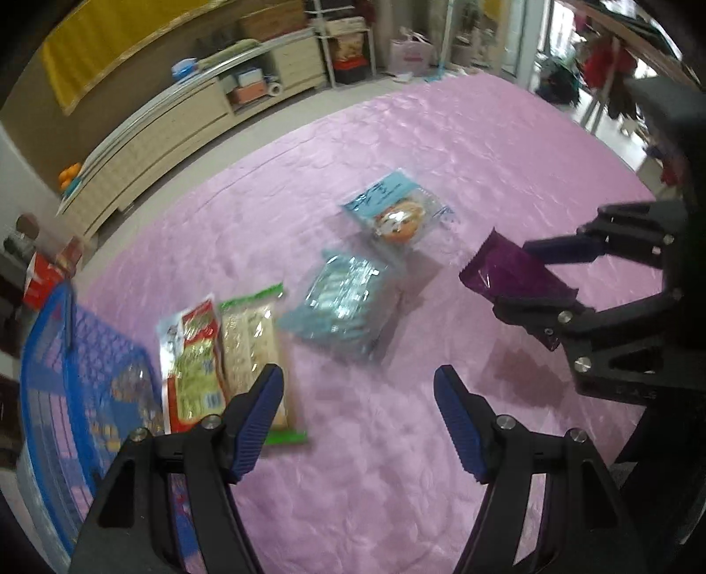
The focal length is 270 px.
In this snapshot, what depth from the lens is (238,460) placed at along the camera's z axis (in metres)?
0.06

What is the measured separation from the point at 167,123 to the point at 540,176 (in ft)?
4.94

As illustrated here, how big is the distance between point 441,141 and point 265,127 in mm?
1212

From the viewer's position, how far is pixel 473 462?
6.5 centimetres

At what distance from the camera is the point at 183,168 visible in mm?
1115

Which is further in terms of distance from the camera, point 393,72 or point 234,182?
point 393,72

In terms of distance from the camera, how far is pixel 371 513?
0.15 m

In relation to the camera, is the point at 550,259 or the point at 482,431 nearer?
the point at 482,431

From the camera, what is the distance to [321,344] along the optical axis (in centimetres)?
21.6

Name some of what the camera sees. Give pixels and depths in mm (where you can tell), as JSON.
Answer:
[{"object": "beige cracker pack", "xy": [254, 349], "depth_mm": 209}, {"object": "light blue bun packet", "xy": [397, 212], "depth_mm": 216}, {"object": "silvery blue packet", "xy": [342, 303], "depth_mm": 190}, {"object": "red-and-green packet", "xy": [194, 367], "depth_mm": 212}, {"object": "bedspread", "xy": [353, 486], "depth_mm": 167}, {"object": "blue basket", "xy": [75, 380]}]

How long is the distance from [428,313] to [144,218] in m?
1.44

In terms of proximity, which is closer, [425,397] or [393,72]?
[425,397]

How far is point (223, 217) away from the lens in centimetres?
29.2

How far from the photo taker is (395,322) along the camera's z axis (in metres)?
0.22

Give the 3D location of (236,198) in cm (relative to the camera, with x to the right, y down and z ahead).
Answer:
(-15.3, -12.3, 30.3)

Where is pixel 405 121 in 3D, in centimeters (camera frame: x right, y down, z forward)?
(7.1, -25.5, 33.3)

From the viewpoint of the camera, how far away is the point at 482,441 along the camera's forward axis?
2.59 inches

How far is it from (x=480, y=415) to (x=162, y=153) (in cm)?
160.1
